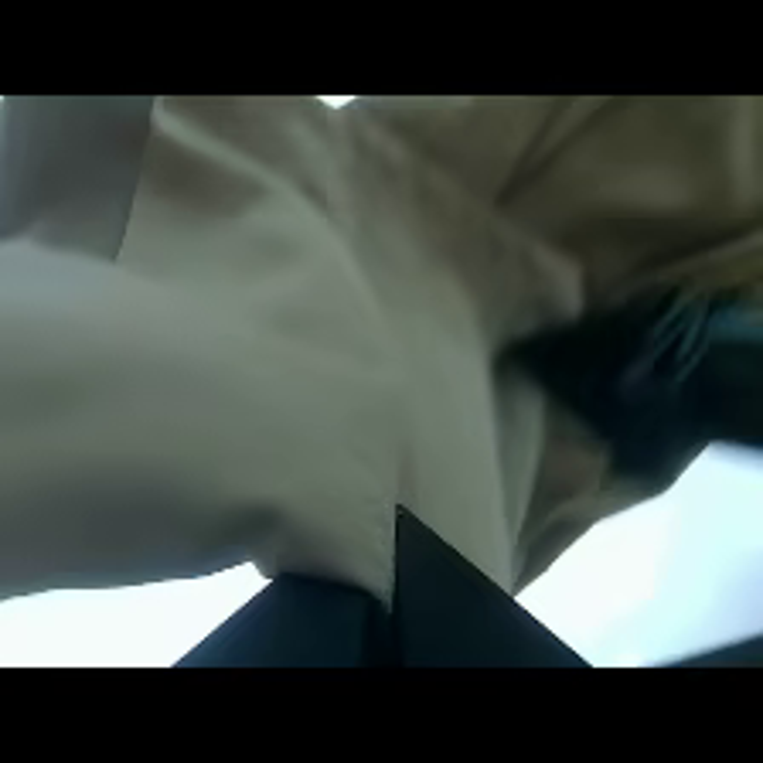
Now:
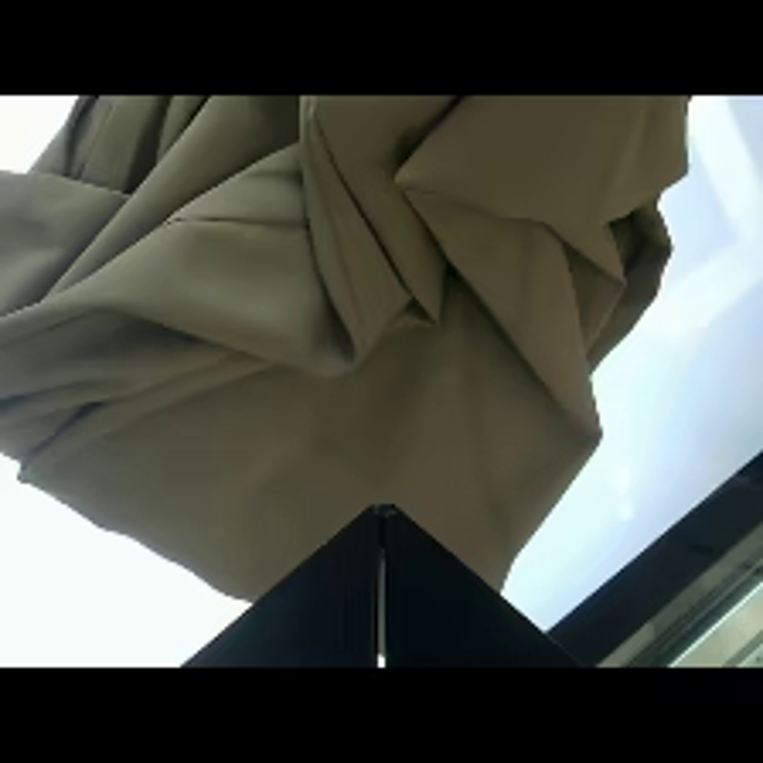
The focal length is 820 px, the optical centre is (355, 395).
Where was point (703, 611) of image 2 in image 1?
out of view
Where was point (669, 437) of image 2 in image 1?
out of view
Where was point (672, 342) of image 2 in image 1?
out of view
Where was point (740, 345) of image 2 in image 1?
out of view
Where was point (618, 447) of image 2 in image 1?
out of view
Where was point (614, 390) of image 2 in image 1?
out of view
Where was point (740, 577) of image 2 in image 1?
out of view
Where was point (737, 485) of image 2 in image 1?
out of view
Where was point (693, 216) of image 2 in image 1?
out of view
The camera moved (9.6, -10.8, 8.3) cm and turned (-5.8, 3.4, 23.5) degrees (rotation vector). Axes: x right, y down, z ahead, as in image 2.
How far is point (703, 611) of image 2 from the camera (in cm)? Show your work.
Match in image 1: out of view, so can't triangulate
Estimated depth ≈ 45.9 cm
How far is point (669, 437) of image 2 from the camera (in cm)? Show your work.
Match in image 1: out of view, so can't triangulate
Estimated depth ≈ 44.4 cm
